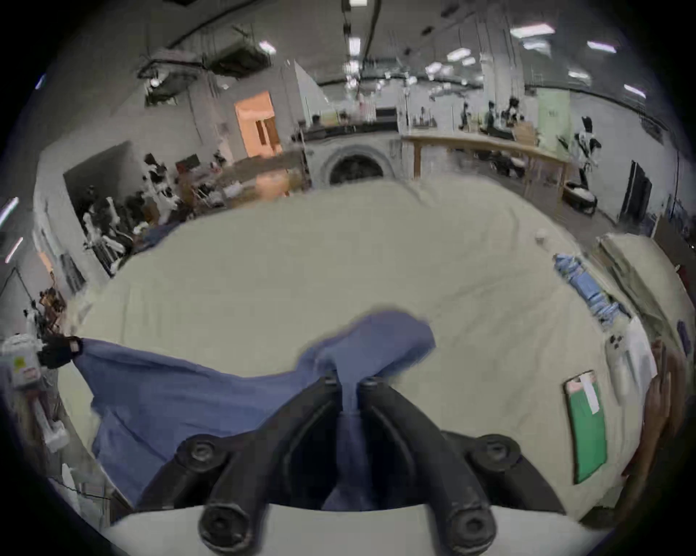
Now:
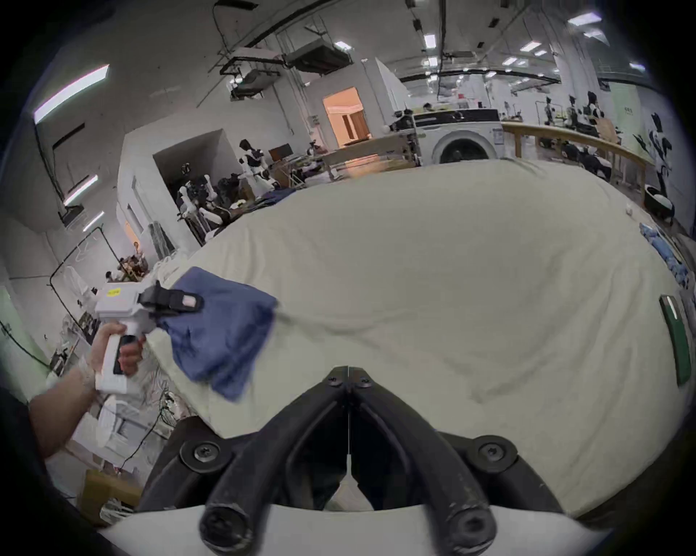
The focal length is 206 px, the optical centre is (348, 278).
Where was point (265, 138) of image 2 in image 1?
[174, 148]
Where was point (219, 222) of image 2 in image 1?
[122, 250]
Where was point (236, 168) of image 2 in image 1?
[141, 186]
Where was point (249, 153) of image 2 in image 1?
[153, 169]
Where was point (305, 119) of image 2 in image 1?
[214, 126]
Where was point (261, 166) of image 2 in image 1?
[165, 182]
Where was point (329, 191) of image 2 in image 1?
[200, 233]
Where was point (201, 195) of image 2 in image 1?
[104, 221]
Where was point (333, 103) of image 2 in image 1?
[245, 109]
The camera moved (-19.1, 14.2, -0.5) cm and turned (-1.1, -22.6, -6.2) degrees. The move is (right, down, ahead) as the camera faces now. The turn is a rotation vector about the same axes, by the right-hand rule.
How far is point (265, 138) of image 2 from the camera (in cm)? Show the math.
In image 1: (174, 148)
Lens distortion: too large to triangulate
Depth ~ 444.8 cm
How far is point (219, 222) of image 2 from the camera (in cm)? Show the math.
In image 1: (122, 250)
Lens distortion: too large to triangulate
Depth ~ 255.5 cm
